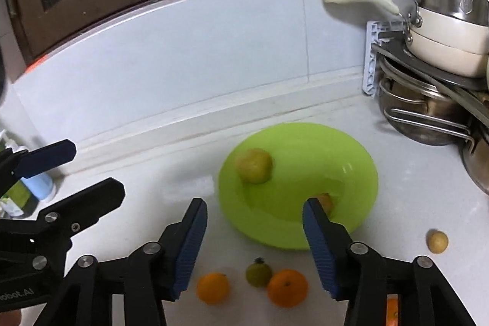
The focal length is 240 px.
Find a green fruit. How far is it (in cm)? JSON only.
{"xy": [258, 274], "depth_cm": 21.4}
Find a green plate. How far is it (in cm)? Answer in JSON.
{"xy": [316, 159], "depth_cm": 35.2}
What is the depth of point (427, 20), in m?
0.25
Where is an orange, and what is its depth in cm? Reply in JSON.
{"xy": [288, 286], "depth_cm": 19.0}
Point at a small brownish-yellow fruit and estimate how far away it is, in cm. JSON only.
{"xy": [254, 164], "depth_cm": 30.7}
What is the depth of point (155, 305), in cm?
4.9
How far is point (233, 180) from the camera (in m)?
0.33
